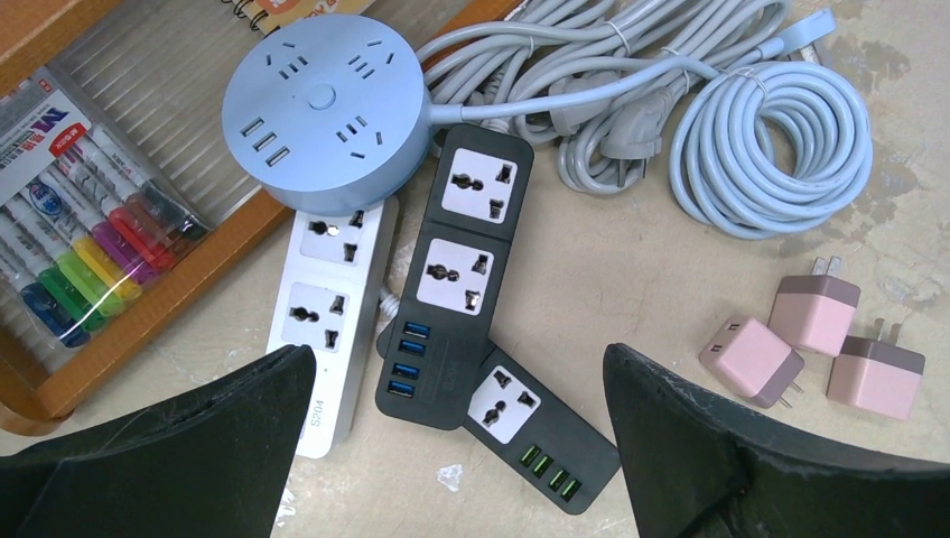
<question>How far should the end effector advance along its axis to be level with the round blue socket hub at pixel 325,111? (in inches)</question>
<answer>5.7 inches.</answer>
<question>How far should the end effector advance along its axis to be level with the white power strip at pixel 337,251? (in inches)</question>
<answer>4.3 inches.</answer>
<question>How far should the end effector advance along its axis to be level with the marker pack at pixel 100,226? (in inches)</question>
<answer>4.7 inches.</answer>
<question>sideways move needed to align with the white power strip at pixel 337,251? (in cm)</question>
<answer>Left by 7.3 centimetres.</answer>
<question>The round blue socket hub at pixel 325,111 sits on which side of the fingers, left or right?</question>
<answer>Left.</answer>
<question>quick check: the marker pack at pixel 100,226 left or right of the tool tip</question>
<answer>Left.</answer>
